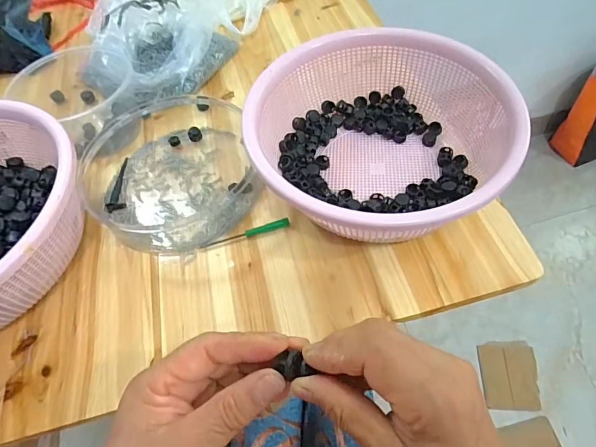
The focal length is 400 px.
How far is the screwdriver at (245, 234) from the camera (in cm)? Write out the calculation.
Edges: (204, 245), (289, 222)
True span parallel to the image plane ≈ 9.7 cm
Span in pixels = √((289 − 204)² + (245 − 222)²) = 88 px
Distance from the camera = focal length × true span ÷ span in pixels = 400 × 9.7 ÷ 88 = 44.1 cm
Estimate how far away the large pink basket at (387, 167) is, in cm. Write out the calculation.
Edges: (241, 132), (531, 132)
True span parallel to the image plane ≈ 32.4 cm
Span in pixels = 531 − 241 = 290 px
Distance from the camera = focal length × true span ÷ span in pixels = 400 × 32.4 ÷ 290 = 44.7 cm
